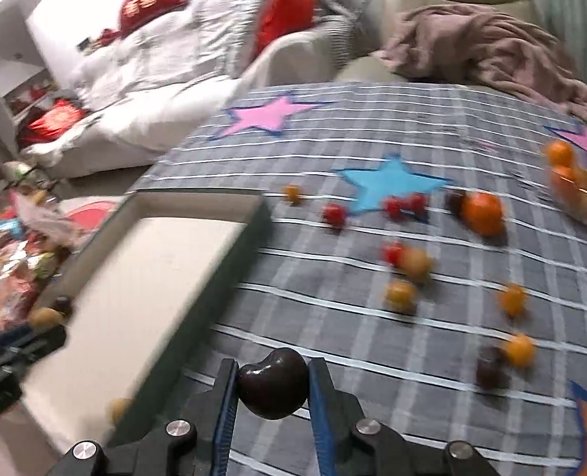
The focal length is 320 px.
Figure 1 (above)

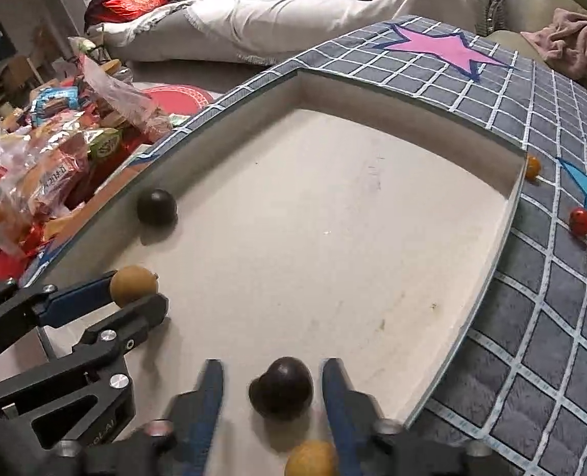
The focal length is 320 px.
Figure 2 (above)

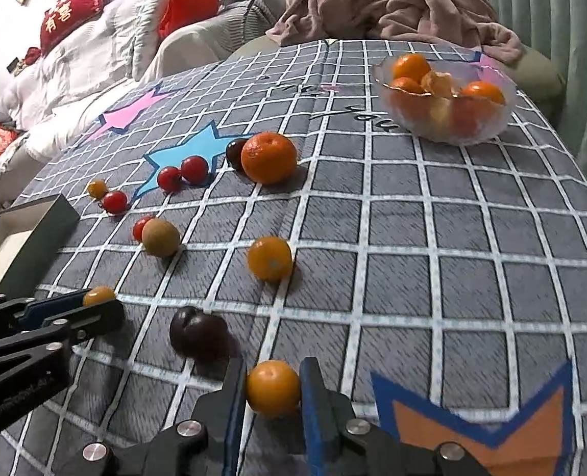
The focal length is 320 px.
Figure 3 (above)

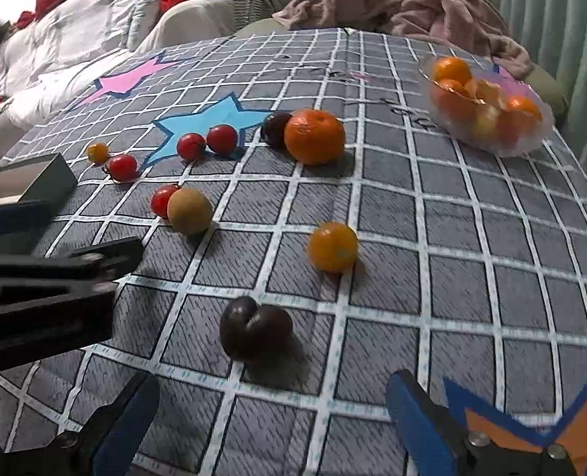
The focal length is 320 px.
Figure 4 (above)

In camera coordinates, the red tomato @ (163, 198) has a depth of 17.2 centimeters.
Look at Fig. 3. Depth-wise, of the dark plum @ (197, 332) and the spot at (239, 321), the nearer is the dark plum @ (197, 332).
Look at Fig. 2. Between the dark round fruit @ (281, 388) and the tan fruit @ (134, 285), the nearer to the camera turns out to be the dark round fruit.
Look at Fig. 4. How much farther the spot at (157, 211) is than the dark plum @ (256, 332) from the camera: 6.5 centimeters.
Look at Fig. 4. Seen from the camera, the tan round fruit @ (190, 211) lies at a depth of 15.7 centimeters.
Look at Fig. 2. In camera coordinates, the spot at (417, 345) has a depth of 13.7 centimeters.
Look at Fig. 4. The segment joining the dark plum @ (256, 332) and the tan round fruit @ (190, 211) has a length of 7.9 centimeters.
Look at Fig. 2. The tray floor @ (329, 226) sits 18.5 centimeters from the camera.
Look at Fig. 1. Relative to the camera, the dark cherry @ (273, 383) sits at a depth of 10.1 centimeters.
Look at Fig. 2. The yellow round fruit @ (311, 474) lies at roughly 9.1 centimeters from the camera.
